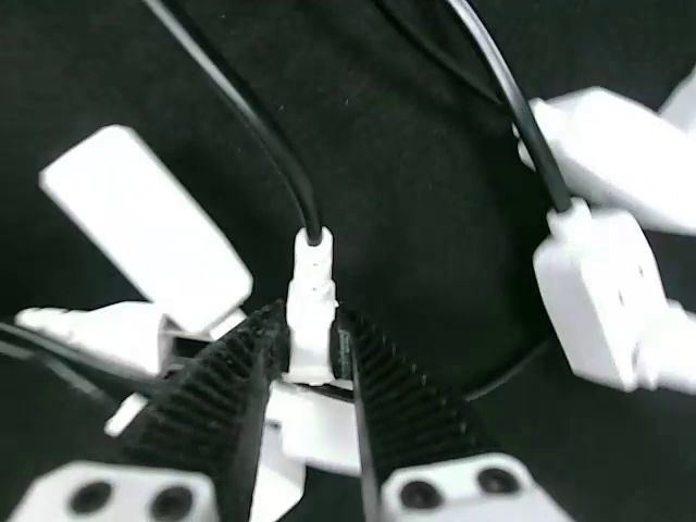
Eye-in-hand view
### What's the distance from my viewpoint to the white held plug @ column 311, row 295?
12.7 cm

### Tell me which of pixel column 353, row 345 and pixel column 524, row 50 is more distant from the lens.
pixel column 524, row 50

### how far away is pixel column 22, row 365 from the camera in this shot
14.4 cm

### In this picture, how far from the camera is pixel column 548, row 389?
17.7 cm

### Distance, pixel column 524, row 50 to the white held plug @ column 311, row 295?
9.6 cm

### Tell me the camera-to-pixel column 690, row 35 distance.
15.4 cm

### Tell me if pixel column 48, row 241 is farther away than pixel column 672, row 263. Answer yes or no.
no

